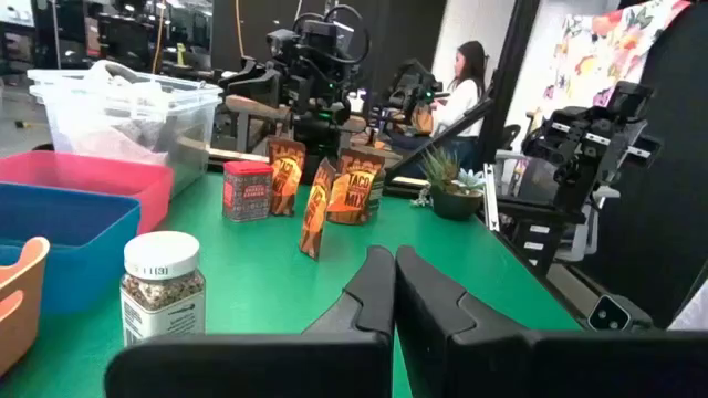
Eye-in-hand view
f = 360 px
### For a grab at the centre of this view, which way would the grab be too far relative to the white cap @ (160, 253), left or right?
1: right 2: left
1: right

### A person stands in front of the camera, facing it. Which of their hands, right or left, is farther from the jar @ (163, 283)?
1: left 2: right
1: left

